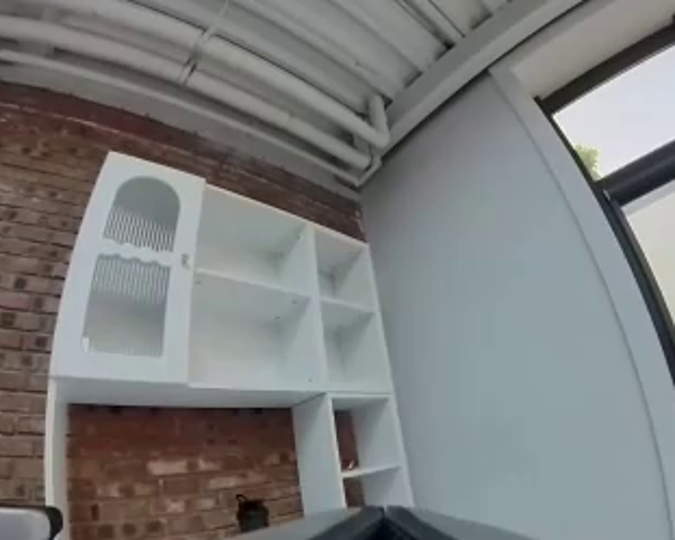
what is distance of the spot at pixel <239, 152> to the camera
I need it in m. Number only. 1.691
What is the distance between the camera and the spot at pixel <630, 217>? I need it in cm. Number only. 108.0
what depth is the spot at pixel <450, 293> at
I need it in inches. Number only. 53.2
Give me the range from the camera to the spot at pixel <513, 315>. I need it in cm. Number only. 109.4
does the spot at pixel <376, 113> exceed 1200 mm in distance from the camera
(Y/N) Y
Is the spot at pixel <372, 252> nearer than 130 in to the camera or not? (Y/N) Y
